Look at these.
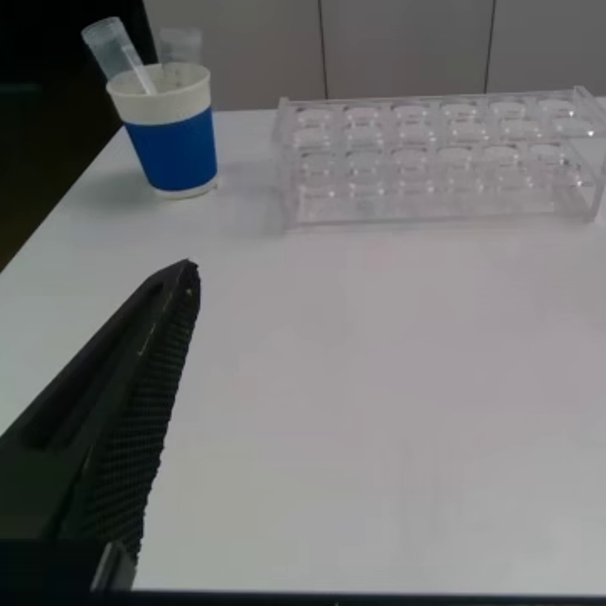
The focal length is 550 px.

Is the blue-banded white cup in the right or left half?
left
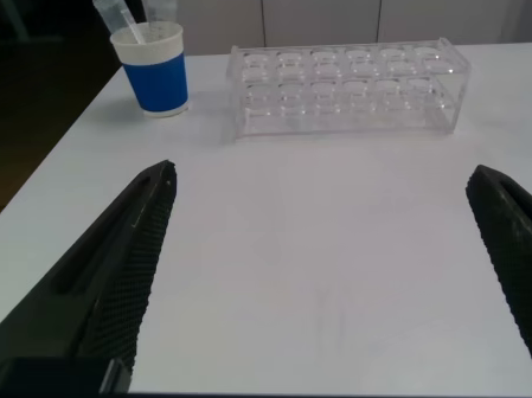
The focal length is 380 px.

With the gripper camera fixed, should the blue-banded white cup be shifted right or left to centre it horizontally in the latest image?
right
